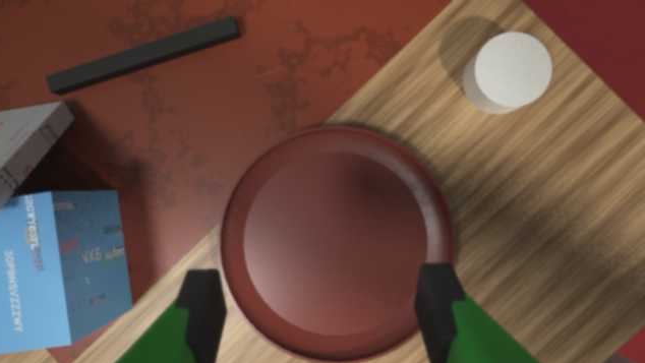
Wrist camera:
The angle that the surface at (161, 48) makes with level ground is 0 degrees.
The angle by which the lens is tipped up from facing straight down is 3 degrees.
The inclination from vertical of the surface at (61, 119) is 0 degrees.
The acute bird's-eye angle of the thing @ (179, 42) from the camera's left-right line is 16 degrees.
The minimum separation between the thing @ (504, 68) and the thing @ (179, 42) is 13.6 centimetres.
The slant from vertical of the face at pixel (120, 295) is 0 degrees.
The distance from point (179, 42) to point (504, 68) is 18.6 centimetres.
